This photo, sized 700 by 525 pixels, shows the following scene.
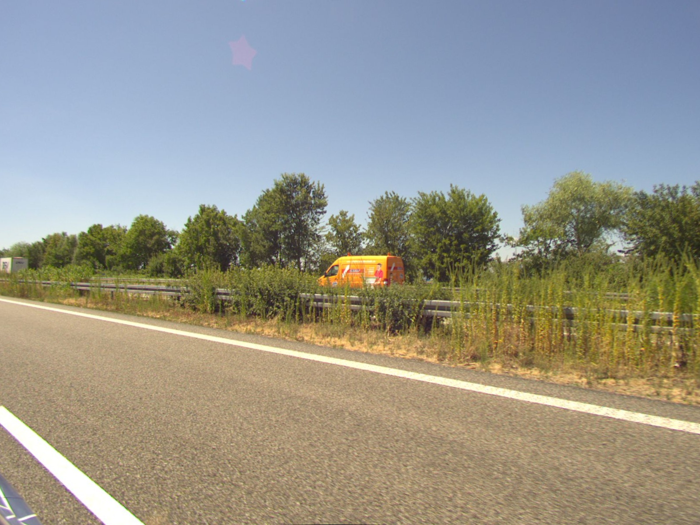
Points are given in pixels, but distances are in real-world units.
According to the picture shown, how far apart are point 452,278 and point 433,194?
27.4 m

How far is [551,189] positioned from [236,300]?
3071cm

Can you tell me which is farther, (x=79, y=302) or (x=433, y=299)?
(x=79, y=302)

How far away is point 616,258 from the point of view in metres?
27.5

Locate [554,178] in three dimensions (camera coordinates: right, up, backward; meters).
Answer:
(16.05, 6.42, -34.72)

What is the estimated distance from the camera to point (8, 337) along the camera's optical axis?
9.39 metres

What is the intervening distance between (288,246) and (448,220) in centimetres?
1644

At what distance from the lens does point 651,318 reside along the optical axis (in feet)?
18.9

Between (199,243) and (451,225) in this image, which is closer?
(451,225)

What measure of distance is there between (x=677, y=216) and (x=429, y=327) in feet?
70.0

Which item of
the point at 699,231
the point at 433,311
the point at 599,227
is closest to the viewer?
the point at 433,311

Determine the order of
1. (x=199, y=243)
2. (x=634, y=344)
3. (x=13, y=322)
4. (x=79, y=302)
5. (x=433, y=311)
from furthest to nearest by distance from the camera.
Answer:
(x=199, y=243)
(x=79, y=302)
(x=13, y=322)
(x=433, y=311)
(x=634, y=344)

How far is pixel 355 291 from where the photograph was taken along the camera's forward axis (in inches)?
385

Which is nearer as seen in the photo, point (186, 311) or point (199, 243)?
point (186, 311)

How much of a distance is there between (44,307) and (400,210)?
28600mm

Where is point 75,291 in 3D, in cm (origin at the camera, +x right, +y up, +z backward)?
(-1373, -138, -2144)

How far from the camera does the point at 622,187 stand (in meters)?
30.6

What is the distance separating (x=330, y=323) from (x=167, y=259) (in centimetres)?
5451

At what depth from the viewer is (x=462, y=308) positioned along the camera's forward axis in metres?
7.92

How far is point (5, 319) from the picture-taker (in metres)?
12.7

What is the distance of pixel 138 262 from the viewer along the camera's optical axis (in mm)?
67481

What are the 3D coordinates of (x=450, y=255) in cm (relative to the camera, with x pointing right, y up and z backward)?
(730, 49, -3207)

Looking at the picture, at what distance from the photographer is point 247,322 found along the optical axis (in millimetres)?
11355
